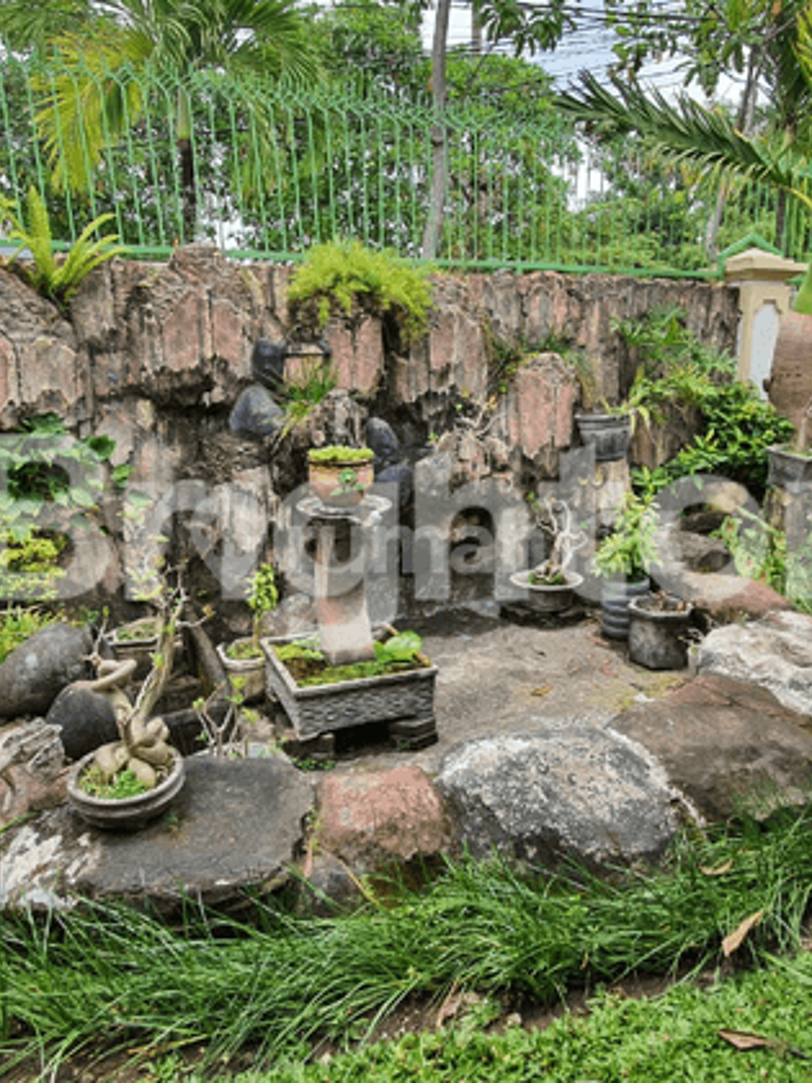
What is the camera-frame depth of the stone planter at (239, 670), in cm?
406.8
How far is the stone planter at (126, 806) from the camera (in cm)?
260.7
